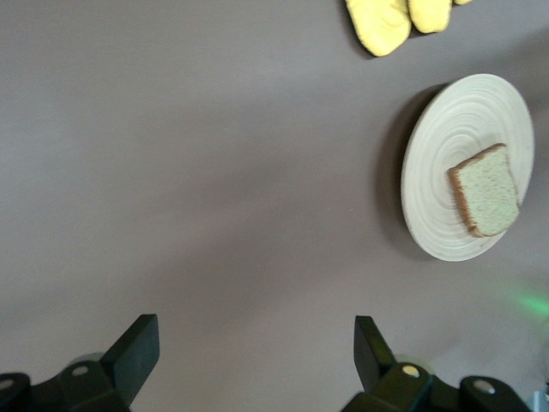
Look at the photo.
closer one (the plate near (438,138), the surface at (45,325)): The surface at (45,325).
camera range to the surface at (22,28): 30 cm.
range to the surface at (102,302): 37 cm.
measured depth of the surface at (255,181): 42 cm.
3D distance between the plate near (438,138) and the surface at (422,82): 9 cm.
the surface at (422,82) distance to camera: 51 cm.
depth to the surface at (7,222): 32 cm.
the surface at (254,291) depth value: 45 cm.
